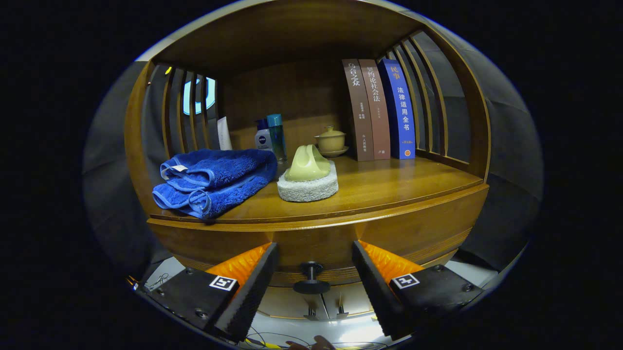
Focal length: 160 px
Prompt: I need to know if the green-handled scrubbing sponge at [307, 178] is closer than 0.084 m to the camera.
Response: Nope.

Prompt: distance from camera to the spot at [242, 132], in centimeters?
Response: 44 cm.

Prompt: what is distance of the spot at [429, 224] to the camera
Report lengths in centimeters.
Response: 13 cm.

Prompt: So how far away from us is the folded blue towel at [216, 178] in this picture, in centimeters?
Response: 16 cm.

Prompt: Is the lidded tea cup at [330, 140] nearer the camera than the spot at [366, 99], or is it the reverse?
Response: The spot at [366, 99].

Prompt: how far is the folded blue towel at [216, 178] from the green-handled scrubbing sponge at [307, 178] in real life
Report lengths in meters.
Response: 0.11 m.

